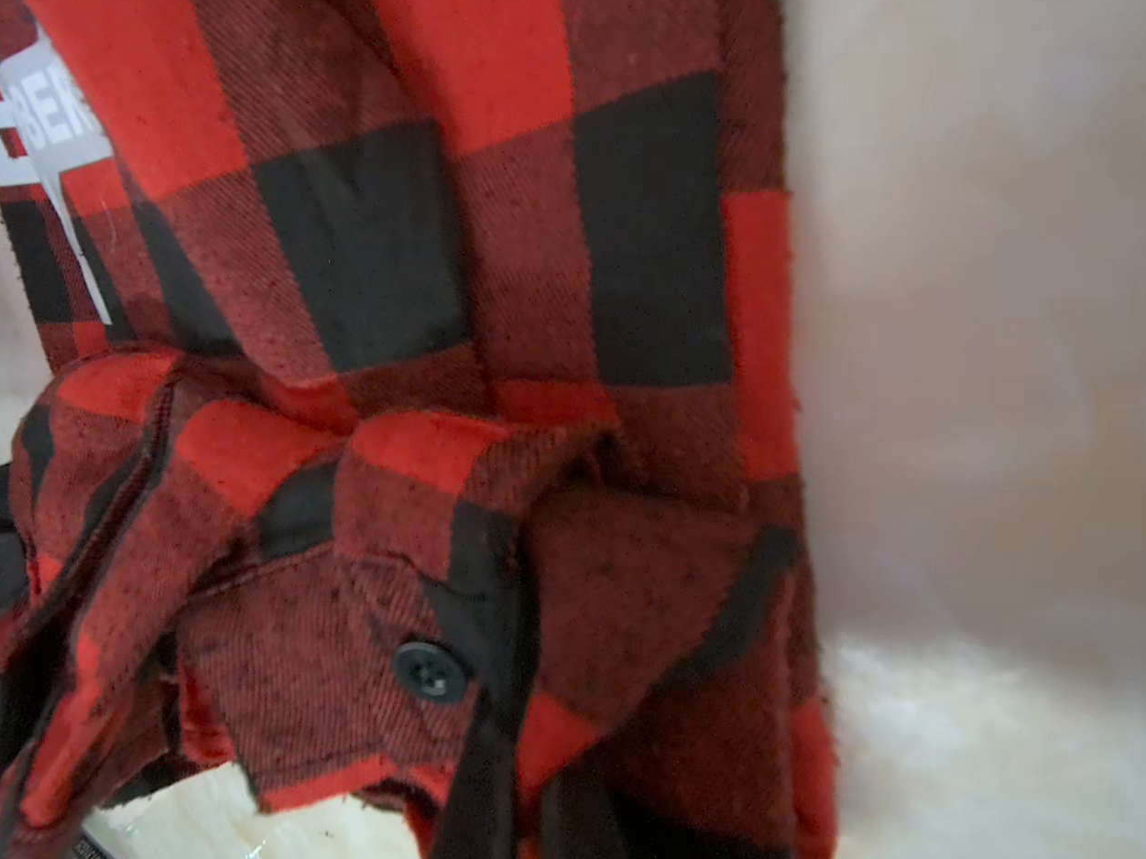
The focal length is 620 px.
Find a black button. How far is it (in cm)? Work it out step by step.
Position in the image: (425, 663)
Opposite edges: (396, 652), (463, 692)
Size in the image = √((463 - 396)² + (692 - 652)²) = 78 px
True size ≈ 1.2 cm
Distance = focal length × true size / size in the image = 620 × 1.2 / 78 = 9.5 cm
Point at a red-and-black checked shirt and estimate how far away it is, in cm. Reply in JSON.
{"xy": [394, 492], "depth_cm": 9.1}
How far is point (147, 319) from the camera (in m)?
0.15
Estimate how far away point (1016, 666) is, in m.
0.09
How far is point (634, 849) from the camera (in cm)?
9.2
